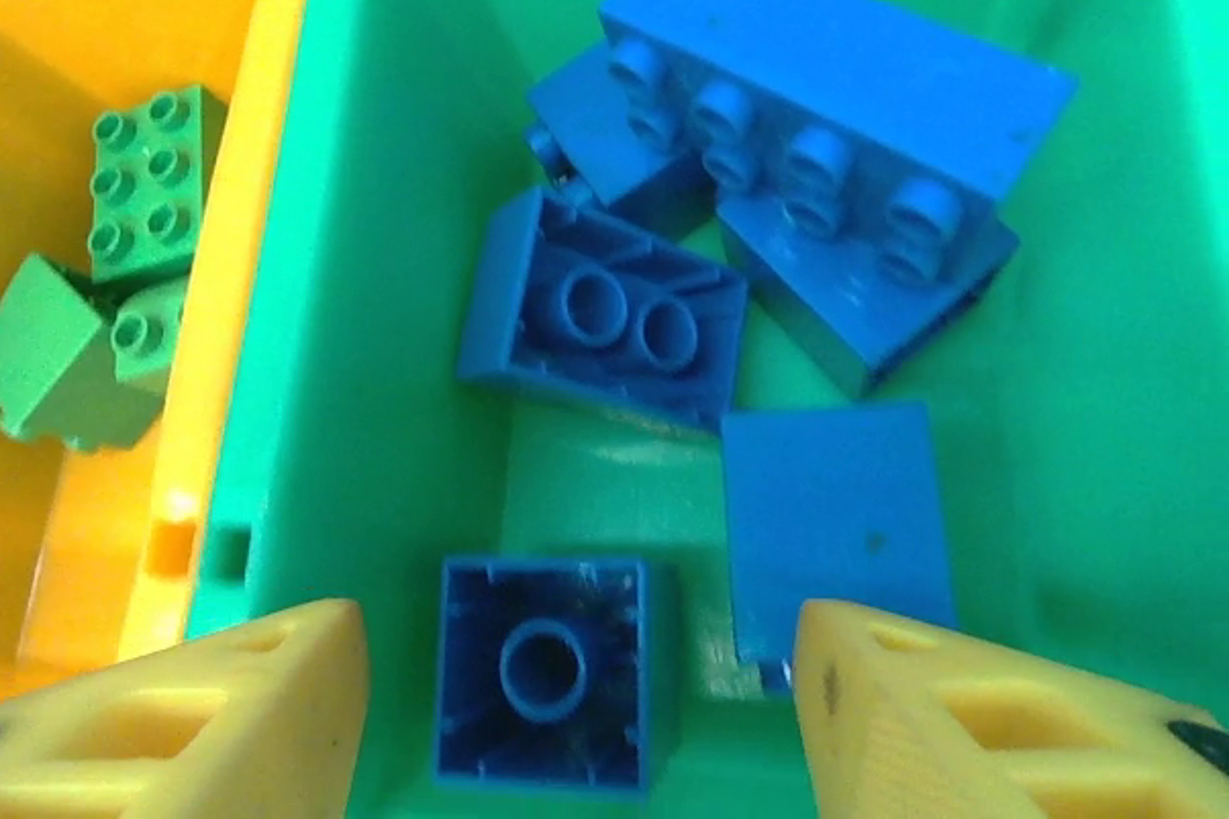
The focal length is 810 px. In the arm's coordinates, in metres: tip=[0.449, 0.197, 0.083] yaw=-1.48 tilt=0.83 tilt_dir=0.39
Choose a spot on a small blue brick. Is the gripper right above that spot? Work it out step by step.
Small blue brick: at (539, 677)
Where the gripper would land: (640, 635)
Gap right in the picture ≈ -0.016 m
Gap up in the picture ≈ -0.007 m
Picture right, in the arm's axes = (cos(yaw), sin(yaw)) = (cos(-1.48), sin(-1.48)) = (0.091, -0.996)
Picture up, in the arm's axes = (-sin(yaw), cos(yaw)) = (0.996, 0.091)
Move = gap right * picture right + gap up * picture up = -0.016 * (0.091, -0.996) + (-0.007) * (0.996, 0.091) = (-0.008, 0.015) m
New position = tip + move = (0.449, 0.197) + (-0.008, 0.015) = (0.441, 0.212) m
Distance to move = sqrt((-0.008)^2 + 0.015^2) = 0.017 m
Lined up (within 0.02 m)? 0.017 < 0.02, so yes
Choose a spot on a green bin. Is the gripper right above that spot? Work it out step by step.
Green bin: at (392, 84)
Where the gripper would land: (640, 635)
Gap right in the picture ≈ -0.028 m
Gap up in the picture ≈ 0.079 m
Picture right, in the arm's axes = (cos(yaw), sin(yaw)) = (cos(-1.48), sin(-1.48)) = (0.091, -0.996)
Picture up, in the arm's axes = (-sin(yaw), cos(yaw)) = (0.996, 0.091)
Move = gap right * picture right + gap up * picture up = -0.028 * (0.091, -0.996) + 0.079 * (0.996, 0.091) = (0.076, 0.035) m
New position = tip + move = (0.449, 0.197) + (0.076, 0.035) = (0.525, 0.232) m
Distance to move = sqrt(0.076^2 + 0.035^2) = 0.084 m
Lined up (within 0.02 m)? 0.084 >= 0.02, so no
